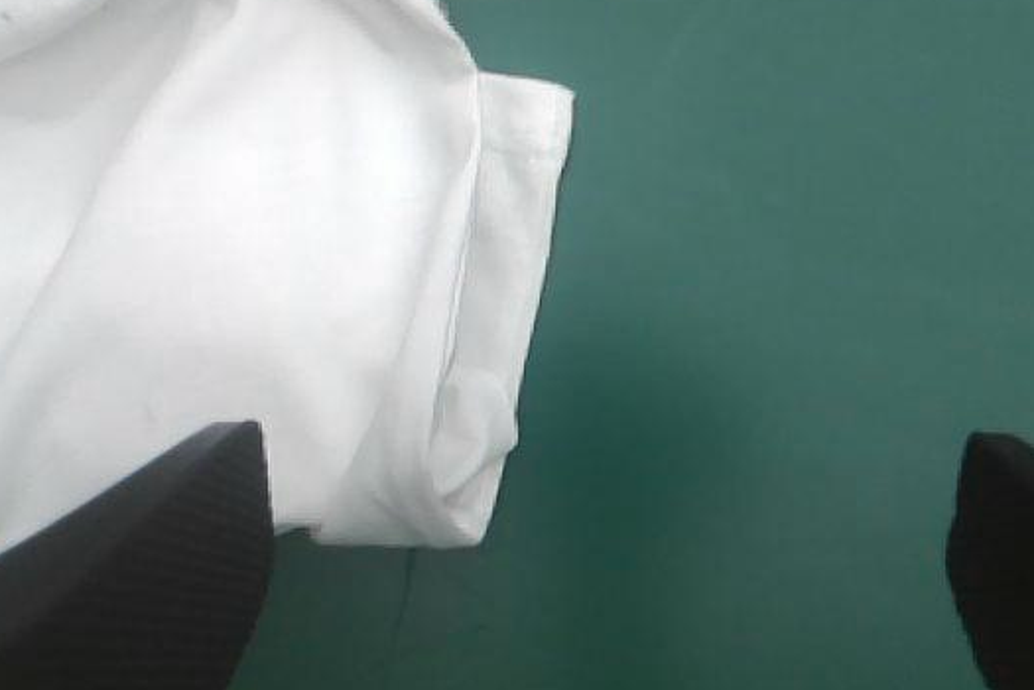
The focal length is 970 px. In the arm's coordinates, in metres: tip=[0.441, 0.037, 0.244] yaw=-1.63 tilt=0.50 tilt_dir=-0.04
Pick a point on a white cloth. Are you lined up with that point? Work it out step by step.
White cloth: pixel (264, 206)
Spot straight below the gripper: (609, 427)
Gap right in the picture ≈ -0.096 m
Gap up in the picture ≈ 0.059 m
Picture right, in the arm's axes = (cos(yaw), sin(yaw)) = (cos(-1.63), sin(-1.63)) = (-0.059, -0.998)
Picture up, in the arm's axes = (-sin(yaw), cos(yaw)) = (0.998, -0.059)
Move = gap right × picture right + gap up × picture up = -0.096 × (-0.059, -0.998) + 0.059 × (0.998, -0.059) = (0.065, 0.092) m
Target = tip + move = (0.441, 0.037) + (0.065, 0.092) = (0.506, 0.129) m
Distance to move = √(0.065² + 0.092²) = 0.113 m
Lined up (within 0.02 m)? 0.113 ≥ 0.02, so no
